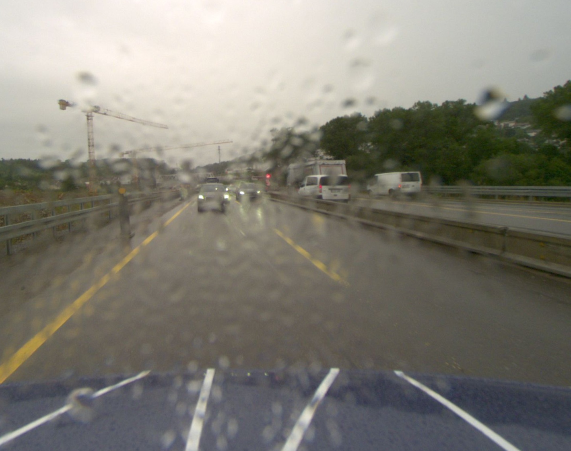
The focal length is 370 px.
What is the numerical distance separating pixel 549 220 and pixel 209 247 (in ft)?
43.5

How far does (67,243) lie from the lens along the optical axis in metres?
10.0

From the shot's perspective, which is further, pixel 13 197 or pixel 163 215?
pixel 13 197

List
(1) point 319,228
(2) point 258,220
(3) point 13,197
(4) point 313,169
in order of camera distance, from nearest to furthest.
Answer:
(1) point 319,228, (2) point 258,220, (3) point 13,197, (4) point 313,169

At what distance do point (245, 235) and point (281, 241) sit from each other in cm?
156

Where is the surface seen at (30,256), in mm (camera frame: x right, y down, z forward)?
(-6283, 830, 8080)

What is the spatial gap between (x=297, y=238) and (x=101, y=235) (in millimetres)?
6437

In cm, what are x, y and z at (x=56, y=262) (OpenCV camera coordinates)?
(-503, 87, 734)

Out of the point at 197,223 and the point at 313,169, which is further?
the point at 313,169

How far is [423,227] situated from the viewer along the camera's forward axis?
9.79m

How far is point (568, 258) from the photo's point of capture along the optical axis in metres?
6.23

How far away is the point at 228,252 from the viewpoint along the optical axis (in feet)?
28.9

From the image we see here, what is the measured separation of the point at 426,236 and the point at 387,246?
36.2 inches

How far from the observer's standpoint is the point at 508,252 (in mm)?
7283

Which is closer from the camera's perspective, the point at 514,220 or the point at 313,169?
the point at 514,220

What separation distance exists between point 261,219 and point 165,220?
13.7 ft

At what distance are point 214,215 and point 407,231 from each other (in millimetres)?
10779

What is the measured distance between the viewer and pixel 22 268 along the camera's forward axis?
6982 millimetres

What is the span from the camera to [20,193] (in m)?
21.7

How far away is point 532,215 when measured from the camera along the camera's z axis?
724 inches

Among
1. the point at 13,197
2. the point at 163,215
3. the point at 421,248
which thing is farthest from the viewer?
the point at 13,197

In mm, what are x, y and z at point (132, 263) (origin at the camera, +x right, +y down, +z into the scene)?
(-3315, 831, 7493)

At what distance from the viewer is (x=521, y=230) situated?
12911 mm
